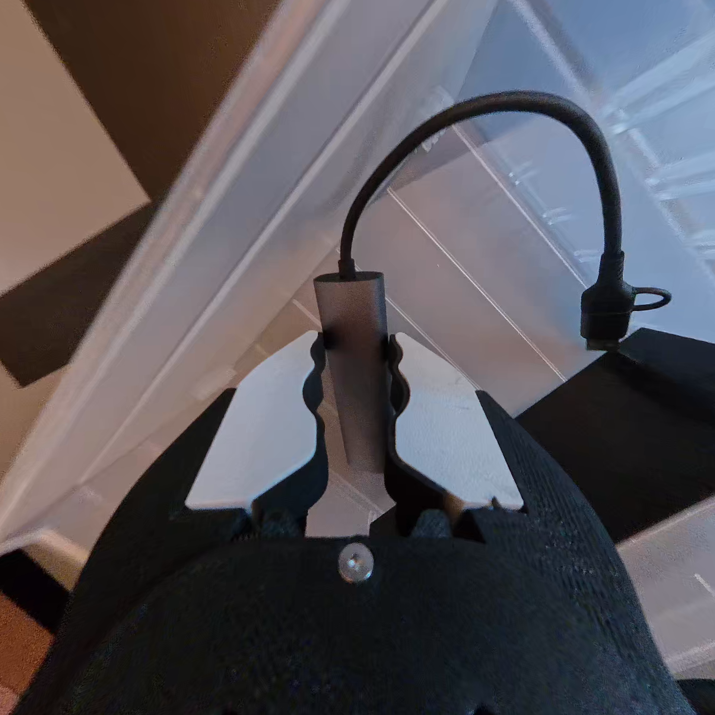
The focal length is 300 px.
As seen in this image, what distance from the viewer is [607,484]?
0.10 metres

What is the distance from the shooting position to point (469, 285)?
146 millimetres

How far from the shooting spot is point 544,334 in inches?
5.93

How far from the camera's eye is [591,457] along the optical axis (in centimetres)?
11.6

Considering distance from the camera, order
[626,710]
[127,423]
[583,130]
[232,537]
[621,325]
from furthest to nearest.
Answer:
[621,325] → [127,423] → [583,130] → [232,537] → [626,710]

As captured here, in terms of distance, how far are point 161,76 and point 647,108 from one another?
171 millimetres

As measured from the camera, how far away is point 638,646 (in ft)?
0.15

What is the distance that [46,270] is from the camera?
0.527 feet

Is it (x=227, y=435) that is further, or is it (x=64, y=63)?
(x=64, y=63)

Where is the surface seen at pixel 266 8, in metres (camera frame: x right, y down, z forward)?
(-0.035, -0.134, 0.116)

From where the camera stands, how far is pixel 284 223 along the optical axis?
0.08 m

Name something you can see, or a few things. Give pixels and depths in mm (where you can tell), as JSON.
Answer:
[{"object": "short black cable", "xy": [503, 100]}, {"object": "clear bin", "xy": [216, 247]}, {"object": "black divider", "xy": [634, 418], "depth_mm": 114}, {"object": "grey hub", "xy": [354, 371], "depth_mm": 130}]

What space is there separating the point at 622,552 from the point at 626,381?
147 mm

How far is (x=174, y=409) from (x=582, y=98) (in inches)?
8.41

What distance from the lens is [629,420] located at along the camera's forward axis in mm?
115

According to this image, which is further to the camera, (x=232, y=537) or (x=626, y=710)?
(x=232, y=537)

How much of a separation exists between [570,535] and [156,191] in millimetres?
196

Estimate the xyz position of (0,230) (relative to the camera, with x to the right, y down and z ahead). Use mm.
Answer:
(-184, -65, 154)
